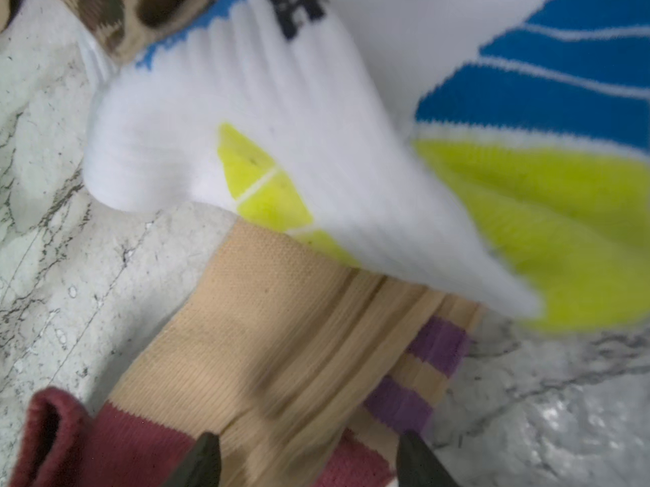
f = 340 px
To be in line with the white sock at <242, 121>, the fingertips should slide 1.5cm left.
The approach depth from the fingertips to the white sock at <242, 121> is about 1.3cm.
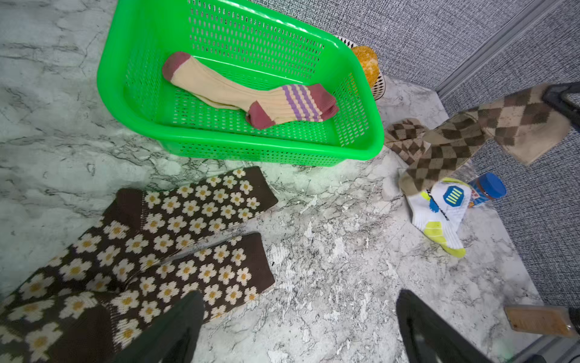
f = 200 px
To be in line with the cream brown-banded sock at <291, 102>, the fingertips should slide 0.9cm left.
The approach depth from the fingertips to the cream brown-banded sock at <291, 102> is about 35.1cm.
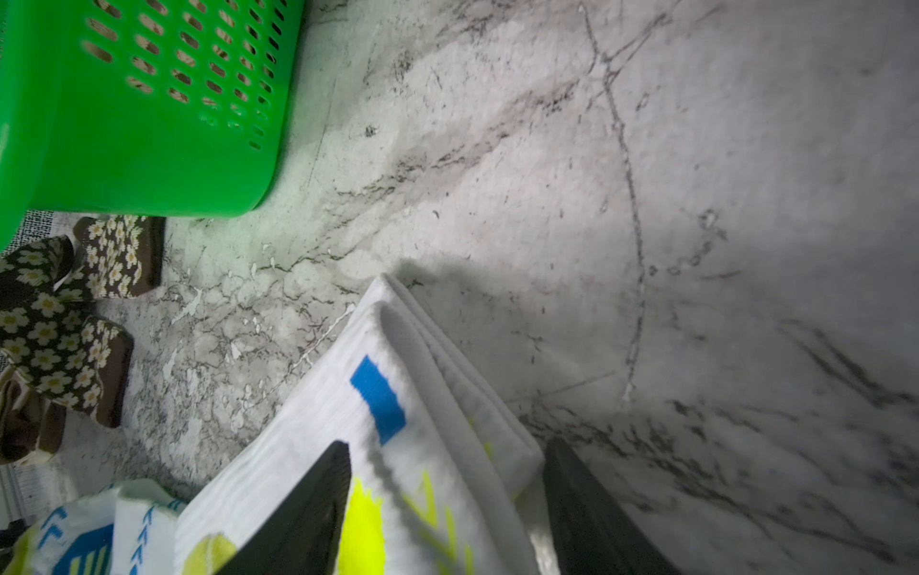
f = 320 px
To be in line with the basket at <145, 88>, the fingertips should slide 12.1cm left.
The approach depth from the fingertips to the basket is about 8.1cm.
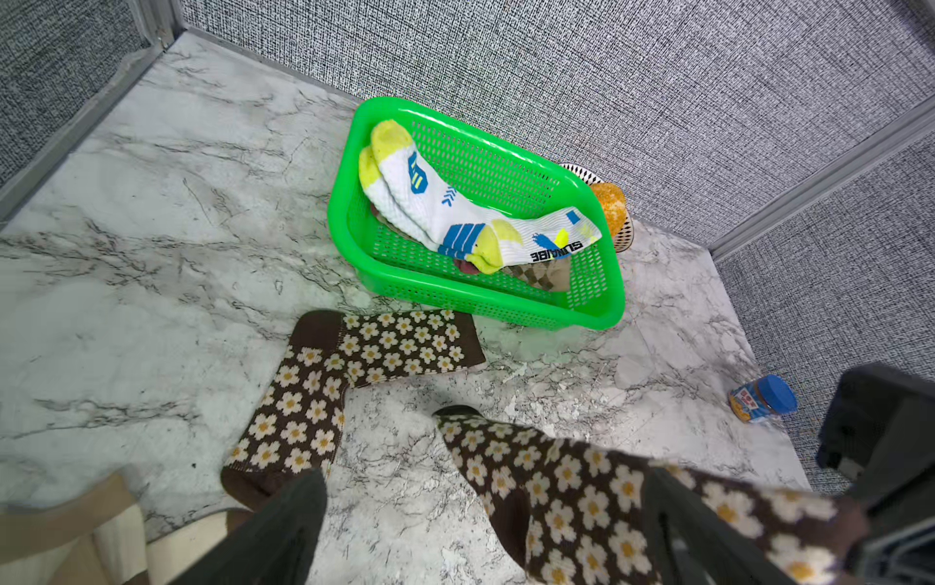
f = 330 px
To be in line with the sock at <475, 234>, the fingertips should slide 0.2cm left.
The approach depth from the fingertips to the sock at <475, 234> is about 34.6cm.
